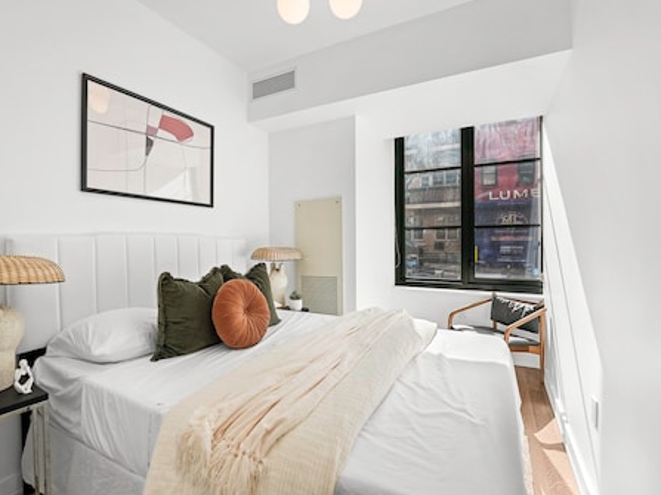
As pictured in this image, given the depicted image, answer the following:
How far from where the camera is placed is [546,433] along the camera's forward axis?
2.43 metres

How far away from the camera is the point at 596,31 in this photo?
1.63 metres

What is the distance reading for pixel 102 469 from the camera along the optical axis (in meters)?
1.40

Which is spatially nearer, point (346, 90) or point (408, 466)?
point (408, 466)

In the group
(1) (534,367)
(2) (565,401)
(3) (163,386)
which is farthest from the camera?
(1) (534,367)

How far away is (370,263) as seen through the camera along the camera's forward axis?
3.57 meters

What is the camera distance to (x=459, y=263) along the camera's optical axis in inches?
159

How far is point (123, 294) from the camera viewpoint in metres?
2.20

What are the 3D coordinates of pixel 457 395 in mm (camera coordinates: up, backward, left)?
(-573, -1441, -487)

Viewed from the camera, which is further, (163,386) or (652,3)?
(163,386)

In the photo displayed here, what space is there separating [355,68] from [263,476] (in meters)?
2.77

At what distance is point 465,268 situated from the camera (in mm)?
3963

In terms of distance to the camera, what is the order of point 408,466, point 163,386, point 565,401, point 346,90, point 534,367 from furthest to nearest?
point 534,367
point 346,90
point 565,401
point 163,386
point 408,466

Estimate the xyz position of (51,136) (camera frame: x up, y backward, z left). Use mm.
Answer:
(611, -1906, 1541)

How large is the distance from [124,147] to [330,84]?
5.34 ft

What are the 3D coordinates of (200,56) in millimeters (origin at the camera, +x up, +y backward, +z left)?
(1543, -2866, 1062)

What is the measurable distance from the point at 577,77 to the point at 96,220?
9.32 ft

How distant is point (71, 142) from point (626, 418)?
2.86m

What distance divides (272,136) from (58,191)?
84.3 inches

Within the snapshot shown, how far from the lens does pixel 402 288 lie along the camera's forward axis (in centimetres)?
407

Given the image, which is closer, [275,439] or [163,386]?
[275,439]

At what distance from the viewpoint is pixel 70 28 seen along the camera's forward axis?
1992 mm

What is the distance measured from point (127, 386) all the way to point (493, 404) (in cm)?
142
